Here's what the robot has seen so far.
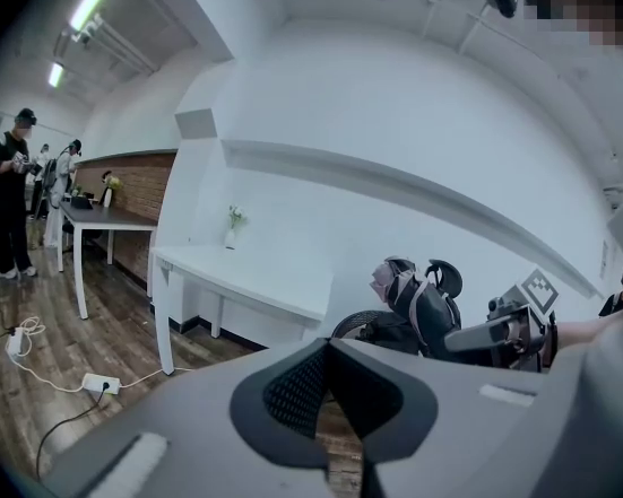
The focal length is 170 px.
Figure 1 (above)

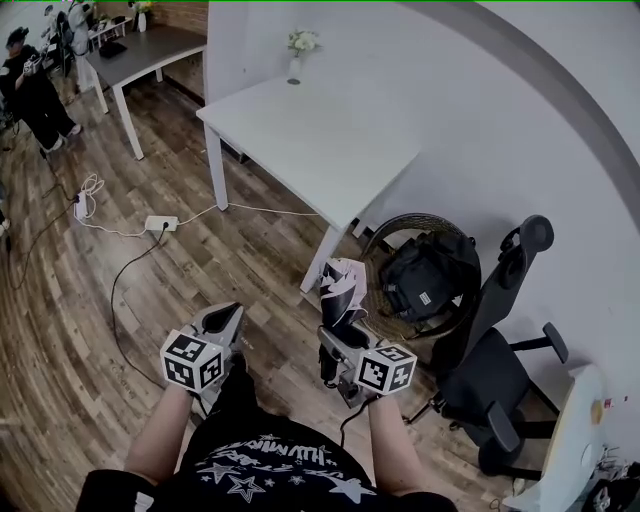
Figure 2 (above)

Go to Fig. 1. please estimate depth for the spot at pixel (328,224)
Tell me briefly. Roughly 1.067 m.
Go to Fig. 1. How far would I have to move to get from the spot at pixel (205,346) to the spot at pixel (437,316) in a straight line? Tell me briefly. Roughly 1.470 m in a straight line.
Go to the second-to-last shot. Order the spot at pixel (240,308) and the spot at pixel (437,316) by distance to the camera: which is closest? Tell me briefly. The spot at pixel (437,316), I think.
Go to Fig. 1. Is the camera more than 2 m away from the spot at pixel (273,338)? no
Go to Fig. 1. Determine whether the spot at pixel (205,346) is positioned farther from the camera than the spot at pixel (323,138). yes
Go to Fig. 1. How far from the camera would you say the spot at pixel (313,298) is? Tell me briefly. It's roughly 0.607 m from the lens.
